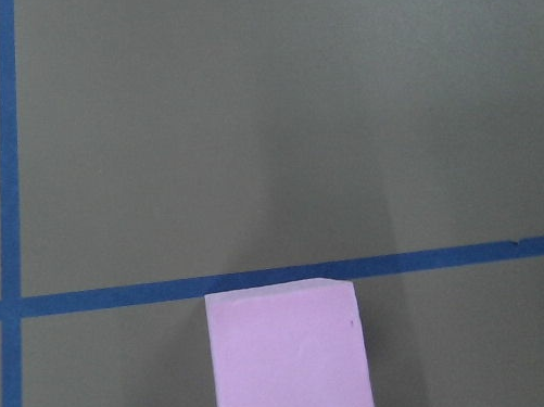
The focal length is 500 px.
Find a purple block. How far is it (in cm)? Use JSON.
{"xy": [286, 341], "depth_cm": 20.1}
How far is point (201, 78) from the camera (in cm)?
29.1
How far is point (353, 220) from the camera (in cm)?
27.4
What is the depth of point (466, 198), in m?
0.278
